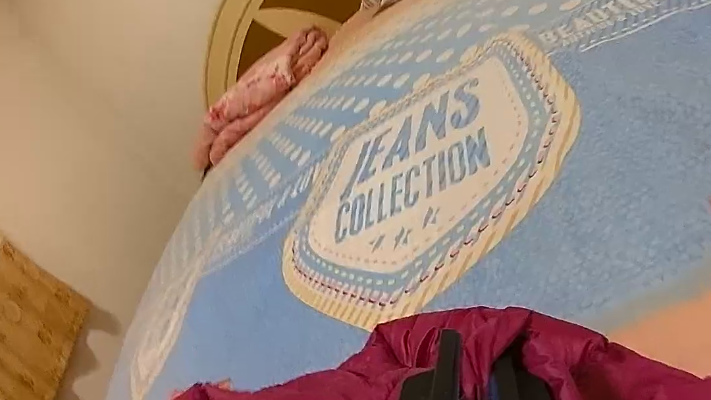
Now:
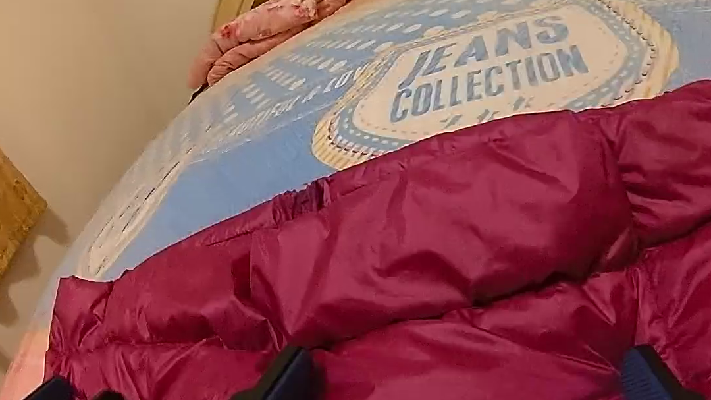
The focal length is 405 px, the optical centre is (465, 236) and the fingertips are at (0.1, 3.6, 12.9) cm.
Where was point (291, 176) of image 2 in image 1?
[269, 305]
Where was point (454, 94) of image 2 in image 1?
[381, 207]
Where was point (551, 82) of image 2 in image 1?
[457, 184]
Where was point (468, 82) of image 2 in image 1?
[392, 190]
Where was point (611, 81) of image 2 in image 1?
[507, 176]
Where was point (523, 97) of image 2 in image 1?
[432, 208]
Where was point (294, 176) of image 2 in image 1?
[271, 305]
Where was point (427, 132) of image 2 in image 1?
[359, 257]
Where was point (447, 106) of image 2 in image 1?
[375, 223]
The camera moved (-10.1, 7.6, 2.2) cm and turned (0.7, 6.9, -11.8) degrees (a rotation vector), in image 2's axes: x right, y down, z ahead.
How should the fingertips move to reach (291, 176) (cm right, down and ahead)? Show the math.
Match in image 1: (269, 305)
Lens distortion: too large to triangulate
Depth by eye ≈ 31.7 cm
Right of the camera ≈ -14.7 cm
Down from the camera ≈ -5.0 cm
From the fingertips = (right, down, depth) − fingertips = (-14.7, -5.0, 31.7) − (0.1, 3.6, 12.9) = (-14.8, -8.6, 18.8) cm
Is that point where the fingertips would close? no
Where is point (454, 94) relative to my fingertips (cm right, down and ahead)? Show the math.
Match in image 1: (381, 207)
Lens distortion: small
With the camera's turn undone = (381, 207) rotated by (-0.7, -6.9, 11.8) degrees = (337, 189)
Shift in x = 337 − 454 = -117 px
Pixels from centre = 337 − 465 = -128 px
Depth = (focal length × move right − pixels from centre × move ahead) ÷ shift = (405 × (-10.1) − (-128) × 2.2) ÷ (-117) = (-4090.5 − (-281.6)) ÷ (-117) = -3808.9 ÷ (-117) = 32.6 cm
Right of the camera ≈ -0.9 cm
Down from the camera ≈ -11.9 cm
From the fingertips = (right, down, depth) − fingertips = (-0.9, -11.9, 32.6) − (0.1, 3.6, 12.9) = (-1.0, -15.5, 19.7) cm
Is that point where the fingertips would close? no
